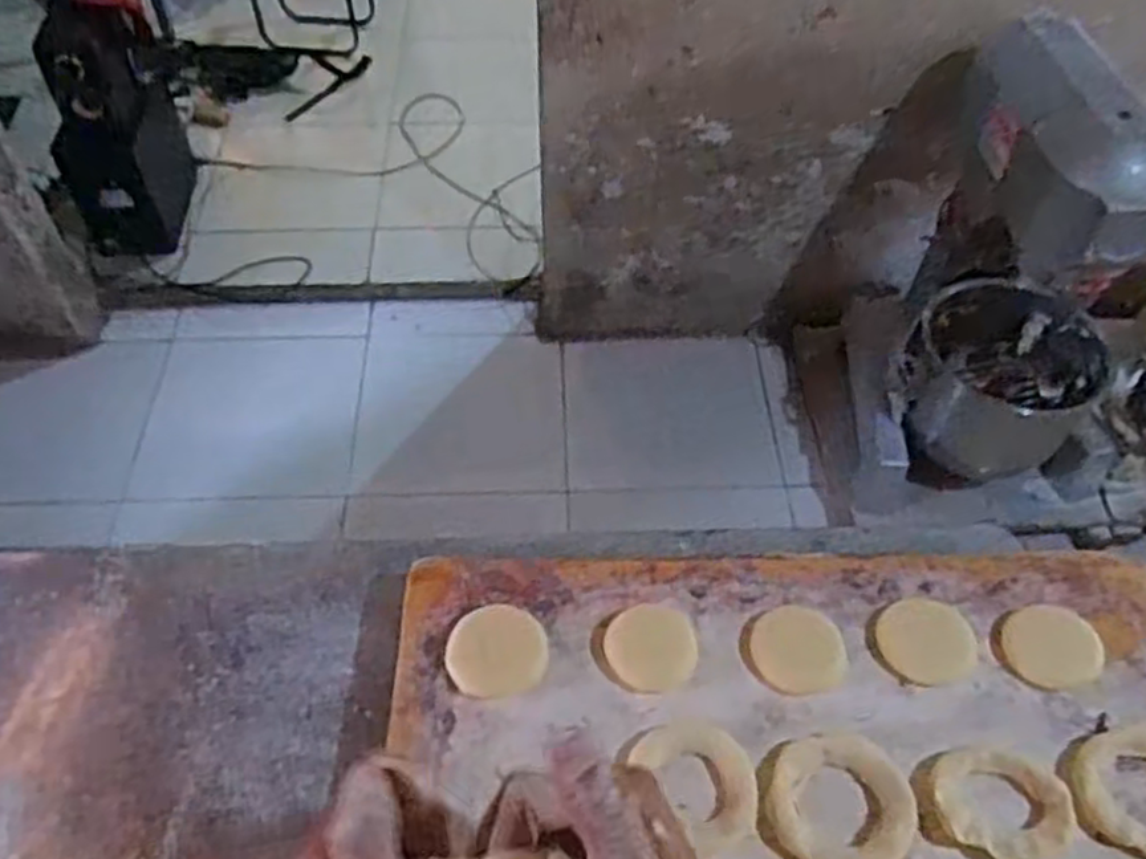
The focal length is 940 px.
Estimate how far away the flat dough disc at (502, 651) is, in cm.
49.9
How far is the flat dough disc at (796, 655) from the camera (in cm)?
50.2
